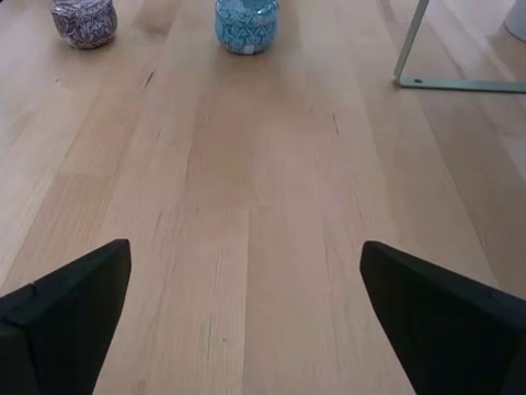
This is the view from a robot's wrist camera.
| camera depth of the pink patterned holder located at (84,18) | 13.3 inches |
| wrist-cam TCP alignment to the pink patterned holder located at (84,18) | left 5.4 inches, then up 3.8 inches |
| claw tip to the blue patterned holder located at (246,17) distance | 11.3 inches |
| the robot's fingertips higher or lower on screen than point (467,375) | higher |
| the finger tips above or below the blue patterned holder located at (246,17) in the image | below |
